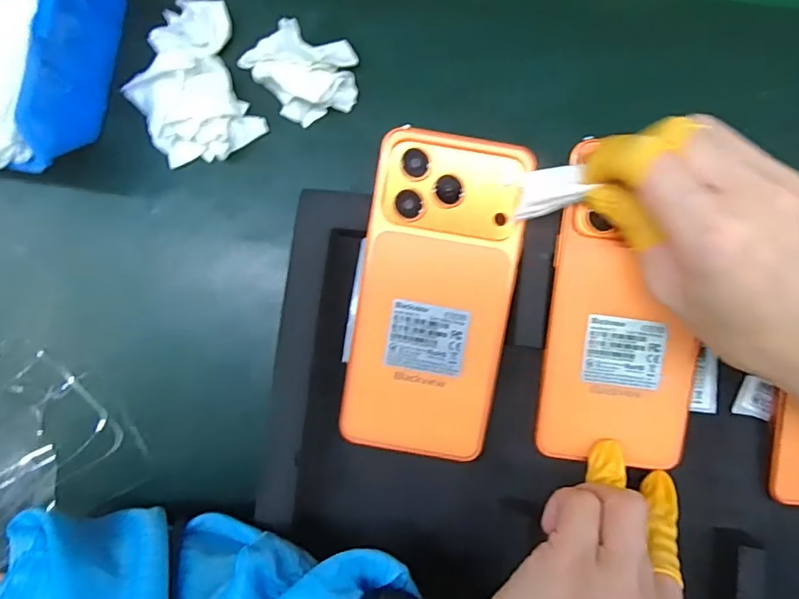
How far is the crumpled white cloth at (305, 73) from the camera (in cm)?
29.2
